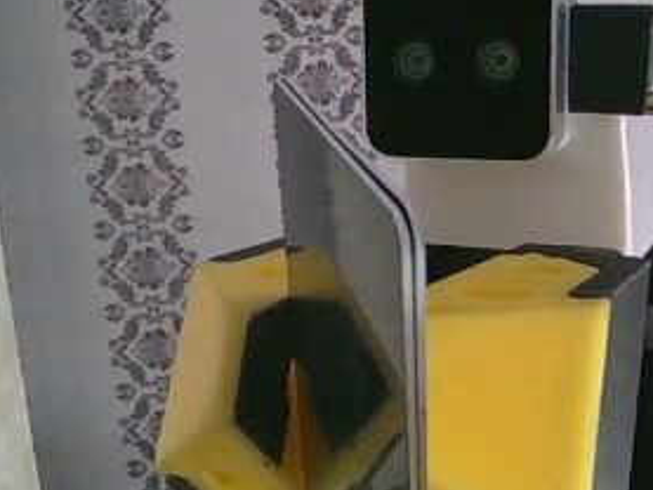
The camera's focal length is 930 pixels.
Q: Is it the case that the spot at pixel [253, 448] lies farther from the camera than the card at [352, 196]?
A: yes
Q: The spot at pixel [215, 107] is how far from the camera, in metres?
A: 0.65 metres
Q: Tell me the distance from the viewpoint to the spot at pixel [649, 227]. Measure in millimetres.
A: 648 millimetres
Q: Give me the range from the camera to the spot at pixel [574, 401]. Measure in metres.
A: 0.12 metres
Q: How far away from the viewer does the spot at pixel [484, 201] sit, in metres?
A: 0.21 metres
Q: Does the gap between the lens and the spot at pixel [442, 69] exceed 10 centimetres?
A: yes
